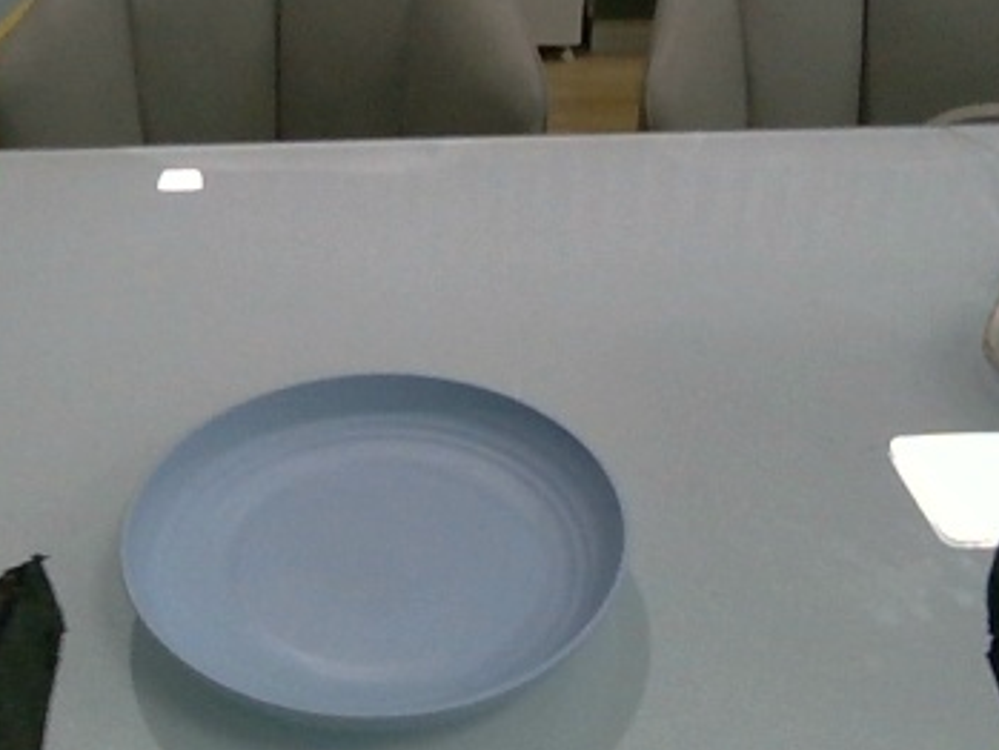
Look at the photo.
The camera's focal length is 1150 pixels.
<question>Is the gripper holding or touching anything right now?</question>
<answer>No, nothing visible.</answer>
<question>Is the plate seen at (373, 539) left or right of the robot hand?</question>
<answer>left</answer>
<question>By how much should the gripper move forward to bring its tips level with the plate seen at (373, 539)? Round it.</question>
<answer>28 cm</answer>
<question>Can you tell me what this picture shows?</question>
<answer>A round blue plate sits on a glossy pale table, with grey padded chairs along the far side and dark gripper tips peeking in at the edges.</answer>
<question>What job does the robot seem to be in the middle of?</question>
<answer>The exact task isn't clear, but the open gripper is positioned over the table near the dish.</answer>
